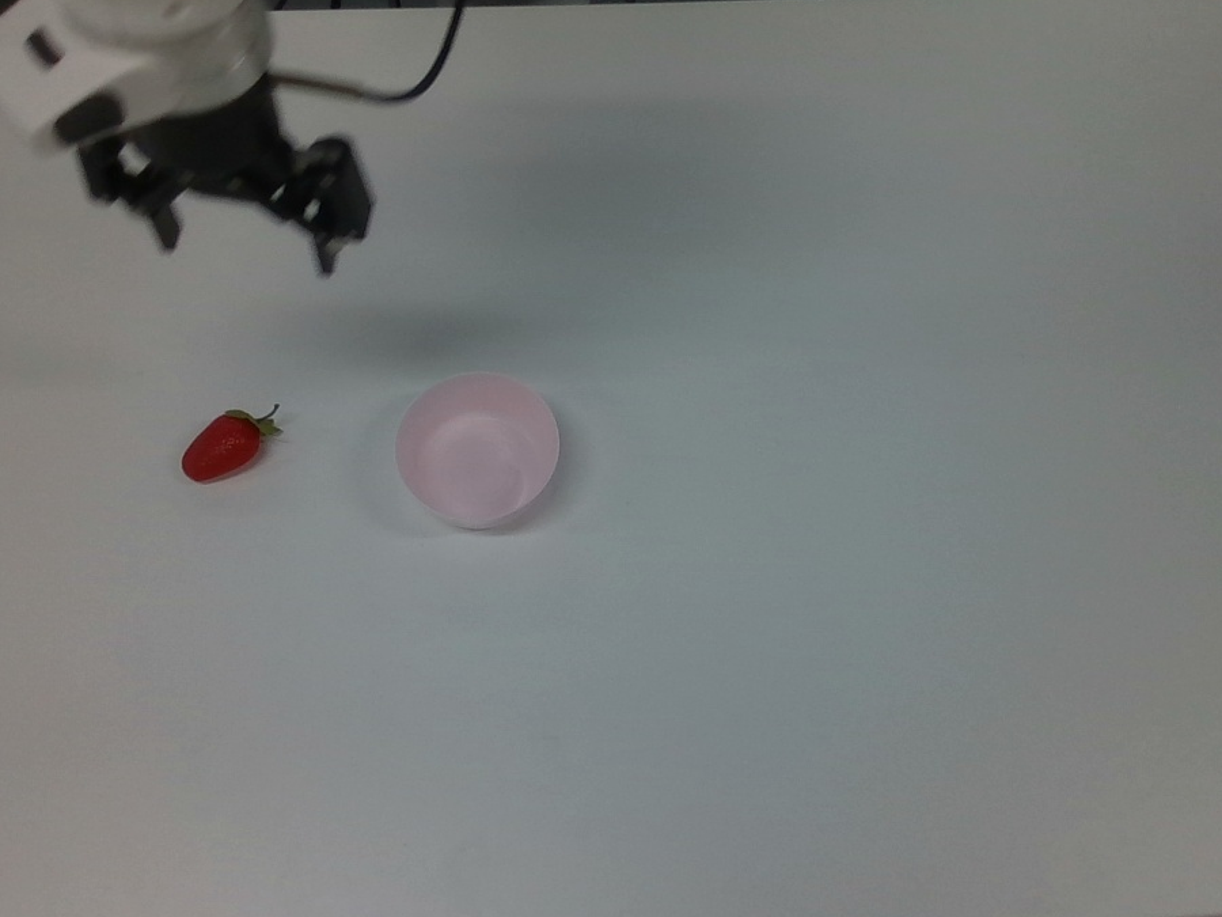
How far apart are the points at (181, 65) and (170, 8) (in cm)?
3.0
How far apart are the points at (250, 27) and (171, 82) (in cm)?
4.2
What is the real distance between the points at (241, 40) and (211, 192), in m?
0.139
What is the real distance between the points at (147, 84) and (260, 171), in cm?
11.1
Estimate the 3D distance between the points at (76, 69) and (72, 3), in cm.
2.8
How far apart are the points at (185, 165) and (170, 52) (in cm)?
8.5
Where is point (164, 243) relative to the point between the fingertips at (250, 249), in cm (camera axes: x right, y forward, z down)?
-4.6, -1.4, -0.1
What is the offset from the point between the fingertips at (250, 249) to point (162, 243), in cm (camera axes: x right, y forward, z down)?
-4.7, -1.4, -0.1
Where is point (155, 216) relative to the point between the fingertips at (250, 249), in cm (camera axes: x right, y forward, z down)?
-4.2, -3.8, -1.2
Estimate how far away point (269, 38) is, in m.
0.557
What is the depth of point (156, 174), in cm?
65.8
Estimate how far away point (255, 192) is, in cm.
63.7
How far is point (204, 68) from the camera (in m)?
0.528
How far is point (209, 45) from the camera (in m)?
0.520
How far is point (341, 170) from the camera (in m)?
0.633
